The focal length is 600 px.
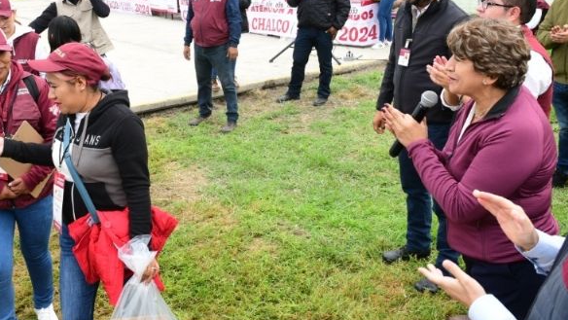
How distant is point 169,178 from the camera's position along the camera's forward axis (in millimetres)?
5942

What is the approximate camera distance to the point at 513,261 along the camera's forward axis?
2561mm

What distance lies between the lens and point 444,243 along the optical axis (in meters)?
3.90

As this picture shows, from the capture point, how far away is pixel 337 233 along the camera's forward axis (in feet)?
15.6

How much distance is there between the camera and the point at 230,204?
5.29 metres

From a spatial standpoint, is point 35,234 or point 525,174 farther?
point 35,234

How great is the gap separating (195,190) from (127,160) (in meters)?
3.17

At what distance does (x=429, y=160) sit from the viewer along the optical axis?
2576mm

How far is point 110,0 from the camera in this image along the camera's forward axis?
66.1 ft

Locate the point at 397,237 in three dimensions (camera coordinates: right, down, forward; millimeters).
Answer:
(847, 582, 4681)

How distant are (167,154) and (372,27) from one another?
7.13 metres

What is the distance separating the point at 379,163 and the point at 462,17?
2.39 m

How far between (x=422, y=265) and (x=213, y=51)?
4.06m

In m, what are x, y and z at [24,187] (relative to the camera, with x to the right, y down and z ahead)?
(-1.36, 0.14, 3.08)

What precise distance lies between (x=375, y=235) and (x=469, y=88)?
239 cm

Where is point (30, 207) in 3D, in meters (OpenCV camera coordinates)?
(-1.43, 0.27, 3.31)

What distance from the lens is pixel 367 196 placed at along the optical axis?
5.44 m

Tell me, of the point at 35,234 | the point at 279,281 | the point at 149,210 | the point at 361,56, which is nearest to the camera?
the point at 149,210

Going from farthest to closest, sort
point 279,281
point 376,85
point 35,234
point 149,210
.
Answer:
point 376,85 > point 279,281 > point 35,234 > point 149,210

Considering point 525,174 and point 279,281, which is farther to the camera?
point 279,281

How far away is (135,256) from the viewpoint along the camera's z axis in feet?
7.91

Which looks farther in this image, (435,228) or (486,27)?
(435,228)

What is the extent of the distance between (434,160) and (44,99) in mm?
2148
